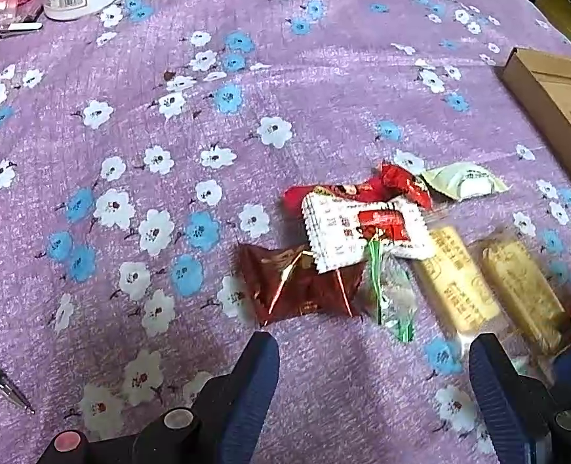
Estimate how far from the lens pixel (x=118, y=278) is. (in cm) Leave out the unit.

19.7

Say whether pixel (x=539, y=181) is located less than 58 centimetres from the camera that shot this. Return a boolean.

true

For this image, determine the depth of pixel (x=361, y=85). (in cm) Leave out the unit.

30.0

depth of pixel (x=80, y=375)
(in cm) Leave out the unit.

16.8

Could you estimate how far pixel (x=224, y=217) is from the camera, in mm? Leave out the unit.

224

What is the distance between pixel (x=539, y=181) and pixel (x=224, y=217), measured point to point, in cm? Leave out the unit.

24.8

